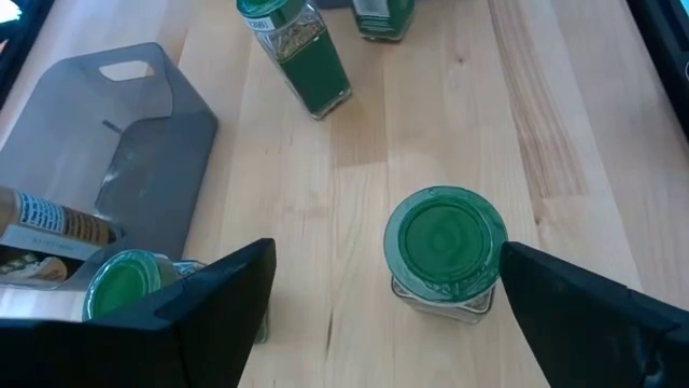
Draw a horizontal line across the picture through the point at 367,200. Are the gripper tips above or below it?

The gripper tips appear below the point at 367,200 in the picture.

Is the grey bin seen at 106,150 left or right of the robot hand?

Going by the photo, left.

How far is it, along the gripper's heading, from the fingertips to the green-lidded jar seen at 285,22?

Roughly 14.4 cm.

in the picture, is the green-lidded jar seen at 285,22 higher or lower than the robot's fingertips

The green-lidded jar seen at 285,22 is higher in the picture.

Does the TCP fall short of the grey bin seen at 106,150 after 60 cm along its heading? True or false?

False

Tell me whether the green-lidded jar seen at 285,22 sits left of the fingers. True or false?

True

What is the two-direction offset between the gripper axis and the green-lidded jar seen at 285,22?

The gripper should go 4.9 cm to the left and 8.4 cm up.

